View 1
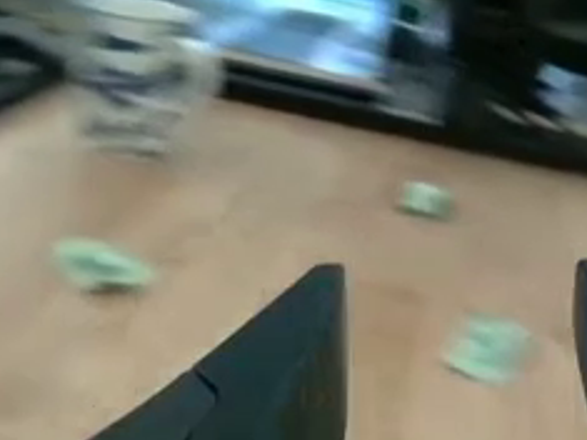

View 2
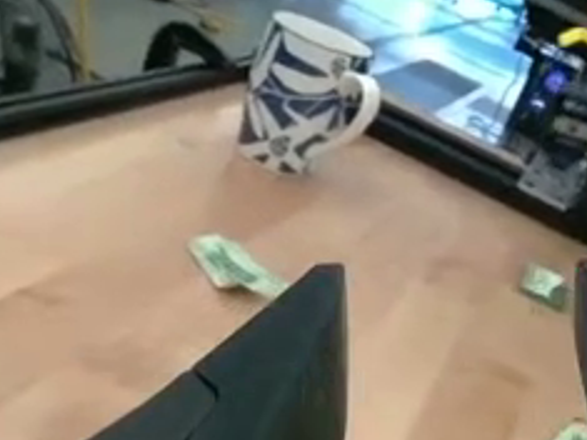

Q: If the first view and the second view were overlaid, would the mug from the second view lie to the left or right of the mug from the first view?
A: right
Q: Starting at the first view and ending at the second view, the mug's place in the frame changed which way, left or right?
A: right
